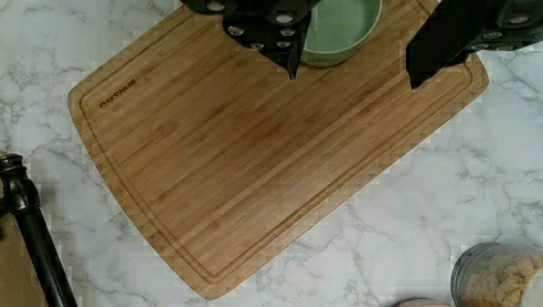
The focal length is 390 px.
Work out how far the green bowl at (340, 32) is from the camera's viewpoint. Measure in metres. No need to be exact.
Estimated at 0.46 m.

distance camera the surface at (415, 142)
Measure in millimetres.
Roughly 446 mm.

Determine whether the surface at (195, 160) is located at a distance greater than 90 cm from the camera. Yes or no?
no

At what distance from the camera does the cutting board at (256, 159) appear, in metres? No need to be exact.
Its depth is about 0.44 m.

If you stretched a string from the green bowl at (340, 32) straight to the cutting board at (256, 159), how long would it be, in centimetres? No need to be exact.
Close to 18 cm.

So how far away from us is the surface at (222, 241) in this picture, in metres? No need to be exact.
Roughly 0.43 m from the viewpoint.

